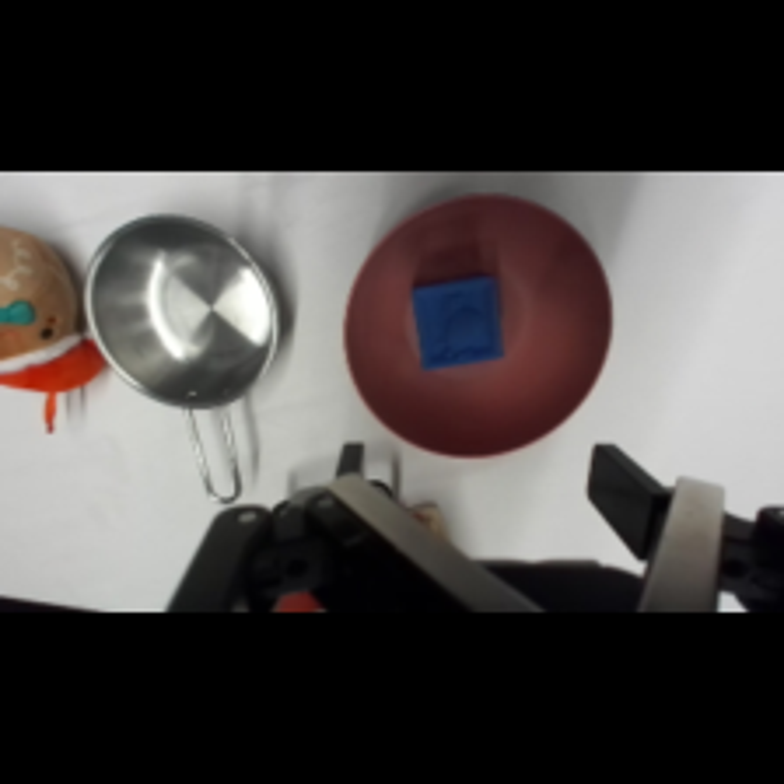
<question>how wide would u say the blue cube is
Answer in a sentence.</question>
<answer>A gripper closing on the blue cube needs an opening of about 0.056 meters.</answer>
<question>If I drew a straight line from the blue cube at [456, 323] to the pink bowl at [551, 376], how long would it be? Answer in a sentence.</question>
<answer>The Euclidean distance from the blue cube to the pink bowl measures 0.083 meters.</answer>
